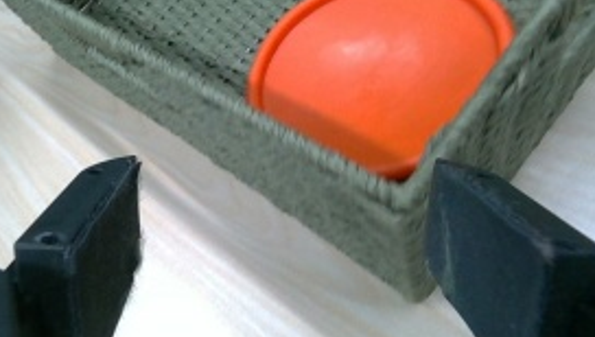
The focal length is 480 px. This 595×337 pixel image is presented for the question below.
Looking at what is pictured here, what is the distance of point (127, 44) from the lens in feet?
0.654

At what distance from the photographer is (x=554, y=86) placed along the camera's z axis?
21.2 cm

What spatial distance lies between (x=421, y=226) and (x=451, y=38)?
0.496ft

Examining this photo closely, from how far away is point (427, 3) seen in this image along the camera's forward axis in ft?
0.949

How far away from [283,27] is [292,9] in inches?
1.49

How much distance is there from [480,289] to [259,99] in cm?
22.8

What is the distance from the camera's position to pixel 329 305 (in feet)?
0.819

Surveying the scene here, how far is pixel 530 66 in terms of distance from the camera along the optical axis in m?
0.172

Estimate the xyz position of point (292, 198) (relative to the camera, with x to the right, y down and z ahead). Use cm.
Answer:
(-0.3, 1.4, 23.1)

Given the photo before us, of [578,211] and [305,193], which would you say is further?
[578,211]

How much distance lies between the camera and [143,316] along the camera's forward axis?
10.88 inches

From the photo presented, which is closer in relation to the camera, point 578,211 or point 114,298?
point 114,298

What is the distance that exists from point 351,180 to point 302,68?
0.542 feet

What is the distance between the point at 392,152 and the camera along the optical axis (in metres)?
0.256

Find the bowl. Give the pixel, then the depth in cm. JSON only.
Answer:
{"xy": [375, 71], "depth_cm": 28.0}

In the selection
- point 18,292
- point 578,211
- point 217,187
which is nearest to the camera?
point 18,292

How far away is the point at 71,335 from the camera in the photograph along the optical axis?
67 millimetres

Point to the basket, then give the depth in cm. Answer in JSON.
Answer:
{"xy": [320, 176], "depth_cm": 16.2}

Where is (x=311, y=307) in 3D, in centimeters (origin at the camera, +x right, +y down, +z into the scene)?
(0.6, 7.2, 25.2)
